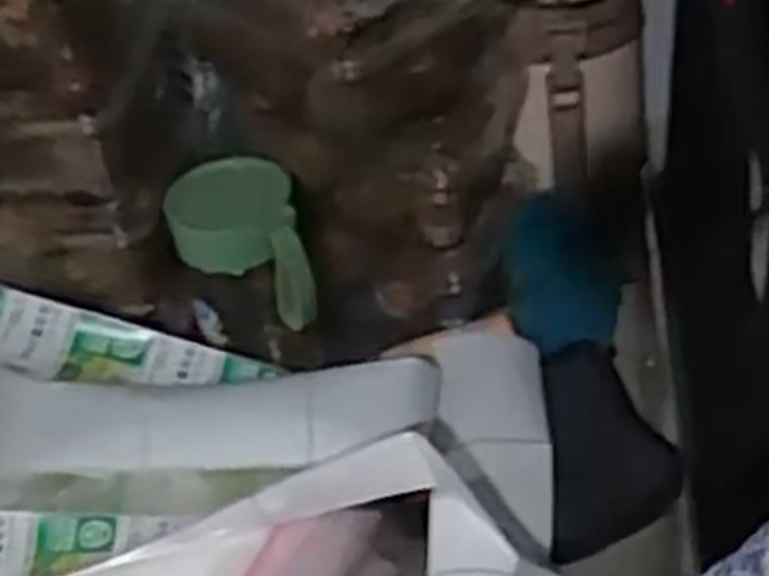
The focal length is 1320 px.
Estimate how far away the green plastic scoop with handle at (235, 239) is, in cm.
72.3
